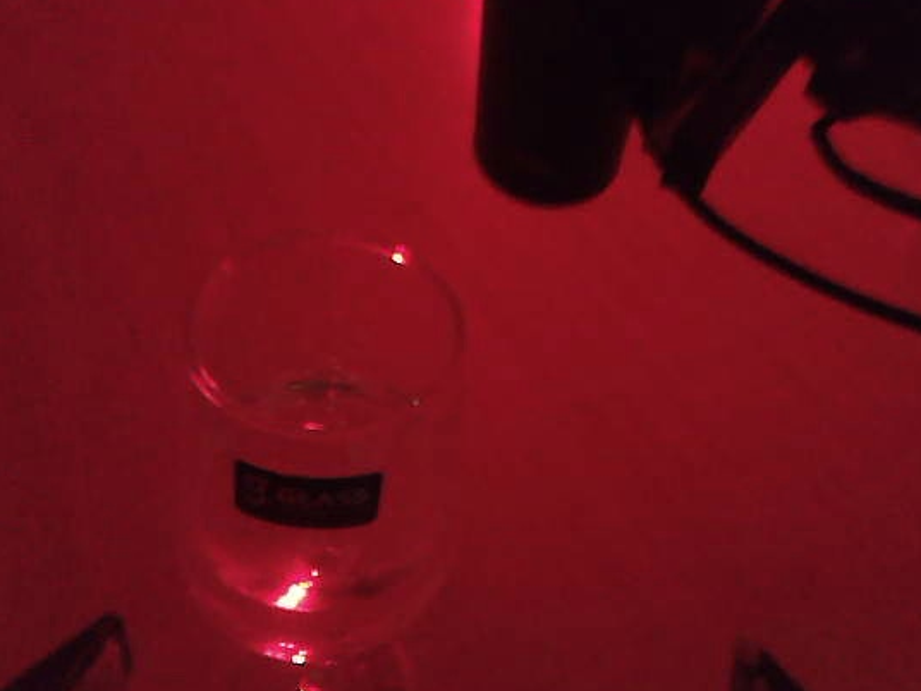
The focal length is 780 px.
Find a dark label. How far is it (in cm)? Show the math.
Pixel: (275, 497)
Endpoints: (235, 490), (379, 503)
Span in the image = sqrt((379 - 235)^2 + (503 - 490)^2) = 145 px
Physical span ≈ 2.9 cm
Distance = focal length * physical span / span in the image = 780 * 2.9 / 145 = 15.6 cm
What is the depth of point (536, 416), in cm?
43.6
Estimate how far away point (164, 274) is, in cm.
46.8
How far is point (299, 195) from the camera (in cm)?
53.7
